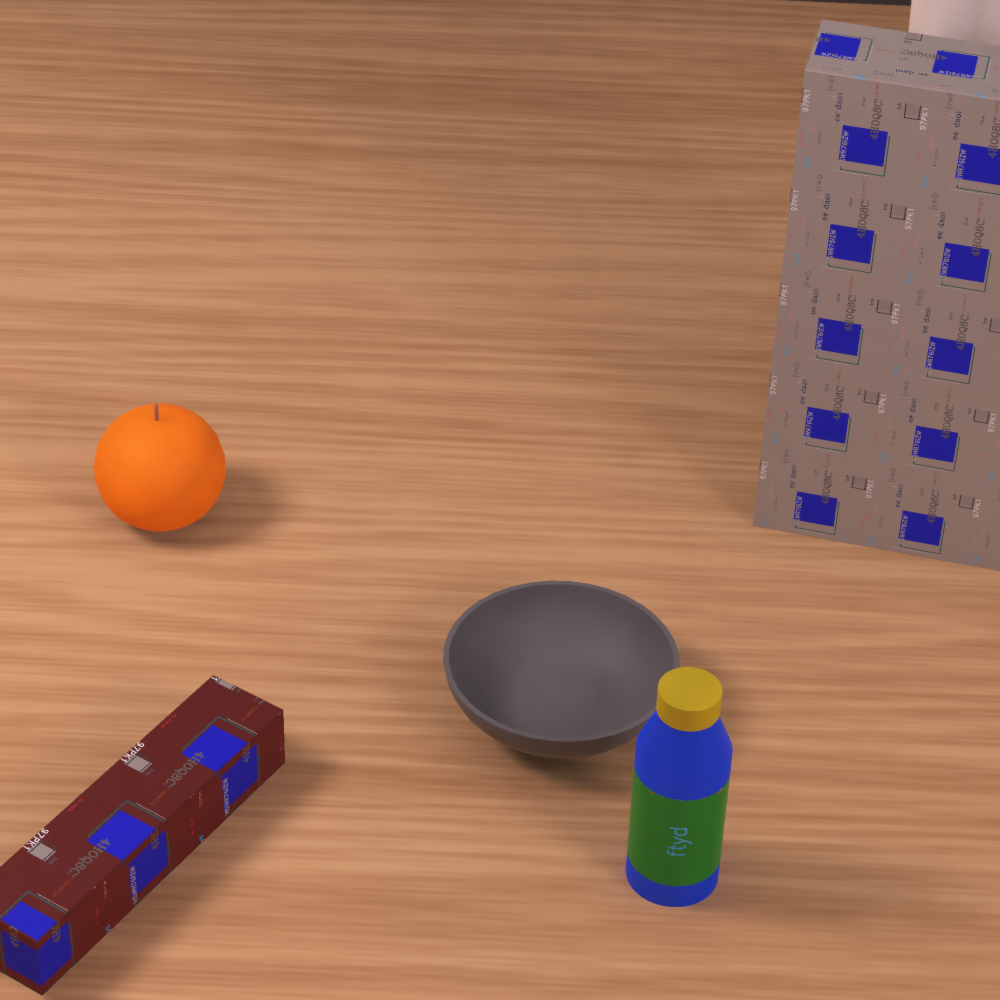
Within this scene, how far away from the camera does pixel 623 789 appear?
138.5 centimetres

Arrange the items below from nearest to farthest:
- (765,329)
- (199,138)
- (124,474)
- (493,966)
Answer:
(493,966)
(124,474)
(765,329)
(199,138)

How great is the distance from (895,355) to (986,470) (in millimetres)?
88

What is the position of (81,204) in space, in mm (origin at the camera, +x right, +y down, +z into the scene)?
(-275, -194, 1788)

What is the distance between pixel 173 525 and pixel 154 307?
9.27 inches

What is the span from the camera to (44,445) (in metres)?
1.589

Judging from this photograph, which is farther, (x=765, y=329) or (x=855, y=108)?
(x=765, y=329)

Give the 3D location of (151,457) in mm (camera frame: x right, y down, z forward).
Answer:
(-191, -23, 1487)

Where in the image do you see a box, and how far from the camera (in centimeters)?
[133, 829], 130.0 centimeters

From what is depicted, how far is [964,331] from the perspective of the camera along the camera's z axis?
143.3 cm

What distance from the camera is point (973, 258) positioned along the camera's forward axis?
4.607ft

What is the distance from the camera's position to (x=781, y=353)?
1.471 metres

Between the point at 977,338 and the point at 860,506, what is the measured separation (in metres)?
0.135

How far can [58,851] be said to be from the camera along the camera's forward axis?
1288 millimetres

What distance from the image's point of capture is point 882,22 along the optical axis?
2005mm

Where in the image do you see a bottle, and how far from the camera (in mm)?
[679,792], 1274 mm

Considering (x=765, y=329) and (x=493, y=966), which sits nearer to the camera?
(x=493, y=966)

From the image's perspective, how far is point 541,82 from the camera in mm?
1925

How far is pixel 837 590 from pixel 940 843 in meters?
0.194
